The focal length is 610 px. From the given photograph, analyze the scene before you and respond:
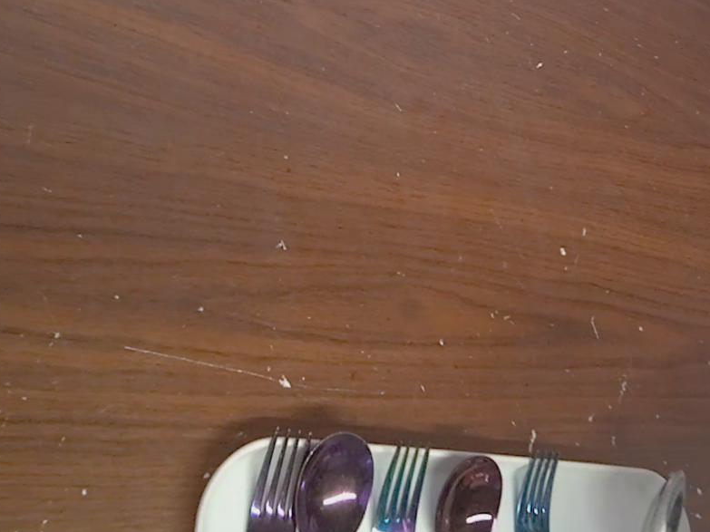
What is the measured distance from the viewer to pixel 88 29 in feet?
1.058

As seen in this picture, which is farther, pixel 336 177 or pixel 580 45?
pixel 580 45

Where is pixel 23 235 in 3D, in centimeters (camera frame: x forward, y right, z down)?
(27.9, -15.7, -1.4)

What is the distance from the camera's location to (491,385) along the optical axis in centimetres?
39.5

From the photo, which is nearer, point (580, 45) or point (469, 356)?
point (469, 356)

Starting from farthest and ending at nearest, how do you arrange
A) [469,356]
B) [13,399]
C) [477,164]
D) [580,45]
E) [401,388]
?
[580,45], [477,164], [469,356], [401,388], [13,399]

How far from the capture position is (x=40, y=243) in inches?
11.11

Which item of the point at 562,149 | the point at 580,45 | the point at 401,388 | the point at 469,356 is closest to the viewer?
the point at 401,388

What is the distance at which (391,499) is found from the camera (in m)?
0.327

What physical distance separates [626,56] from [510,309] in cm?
29.3

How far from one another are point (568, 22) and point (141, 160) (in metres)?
0.404

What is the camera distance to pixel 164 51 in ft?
1.122

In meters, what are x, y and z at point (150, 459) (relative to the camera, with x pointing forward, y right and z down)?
(0.283, -0.095, 0.083)

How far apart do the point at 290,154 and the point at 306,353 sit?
0.372 feet

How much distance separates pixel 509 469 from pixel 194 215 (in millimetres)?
229

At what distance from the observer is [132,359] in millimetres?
290

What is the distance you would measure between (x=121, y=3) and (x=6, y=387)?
206mm

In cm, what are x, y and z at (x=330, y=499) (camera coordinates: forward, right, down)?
(30.1, -1.3, 10.5)

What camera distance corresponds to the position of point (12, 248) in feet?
0.904

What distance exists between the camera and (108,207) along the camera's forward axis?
0.991ft

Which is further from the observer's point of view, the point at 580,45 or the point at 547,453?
the point at 580,45

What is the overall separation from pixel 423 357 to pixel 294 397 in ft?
0.292

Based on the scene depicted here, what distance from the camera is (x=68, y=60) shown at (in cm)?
31.2
